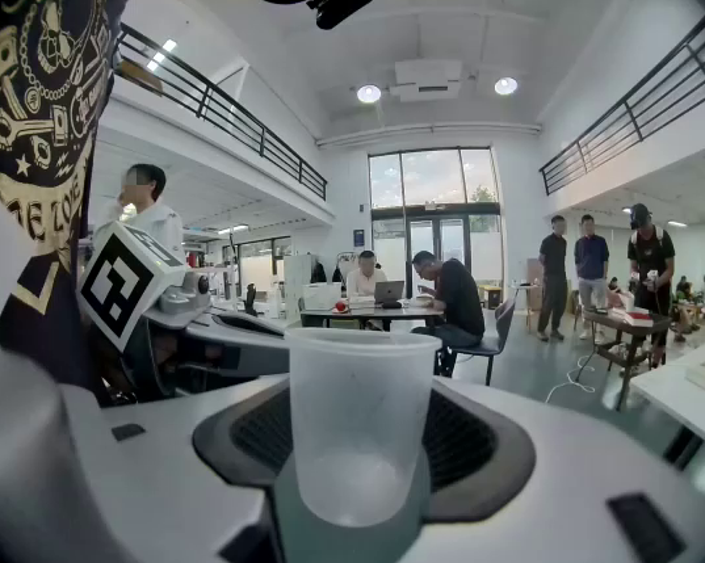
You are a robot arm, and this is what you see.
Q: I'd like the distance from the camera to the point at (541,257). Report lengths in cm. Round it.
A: 214 centimetres from the camera.
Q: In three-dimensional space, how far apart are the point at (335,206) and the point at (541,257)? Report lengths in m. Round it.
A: Somewhere around 4.82 metres.
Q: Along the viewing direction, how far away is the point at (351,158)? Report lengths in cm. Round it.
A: 513 centimetres.
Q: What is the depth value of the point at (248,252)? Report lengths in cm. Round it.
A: Its depth is about 591 centimetres.
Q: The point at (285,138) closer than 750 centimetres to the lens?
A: Yes.
